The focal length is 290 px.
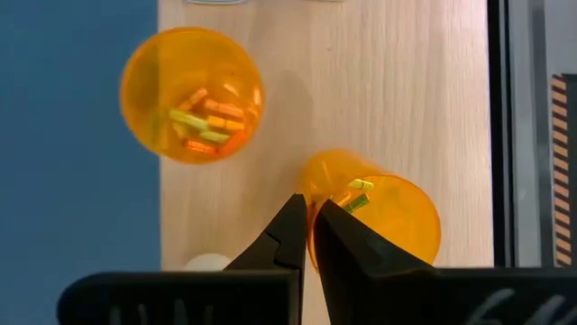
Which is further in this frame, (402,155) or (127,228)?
(402,155)

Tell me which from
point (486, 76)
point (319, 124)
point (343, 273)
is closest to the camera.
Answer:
point (343, 273)

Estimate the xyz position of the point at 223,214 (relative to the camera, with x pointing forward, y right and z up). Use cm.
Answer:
(15.5, -3.3, -2.9)

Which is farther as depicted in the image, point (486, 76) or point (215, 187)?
point (486, 76)

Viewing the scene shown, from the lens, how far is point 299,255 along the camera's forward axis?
6.4 cm

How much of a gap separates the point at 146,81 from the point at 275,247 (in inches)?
4.54

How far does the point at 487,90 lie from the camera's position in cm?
18.6

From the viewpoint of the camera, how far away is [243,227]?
0.513ft

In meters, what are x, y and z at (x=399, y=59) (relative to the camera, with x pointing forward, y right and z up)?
(0.175, 0.068, 0.060)

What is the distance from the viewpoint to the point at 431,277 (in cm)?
3.6

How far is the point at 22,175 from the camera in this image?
0.145 meters

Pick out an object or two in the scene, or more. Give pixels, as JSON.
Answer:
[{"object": "open amber bottle", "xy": [383, 217]}]

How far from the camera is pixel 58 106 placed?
14.8 cm

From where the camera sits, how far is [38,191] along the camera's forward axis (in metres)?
0.146

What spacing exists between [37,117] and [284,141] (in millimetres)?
126

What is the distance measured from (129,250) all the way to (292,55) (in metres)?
0.135

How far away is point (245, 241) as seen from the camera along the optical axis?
0.156m

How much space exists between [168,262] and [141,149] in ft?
0.196
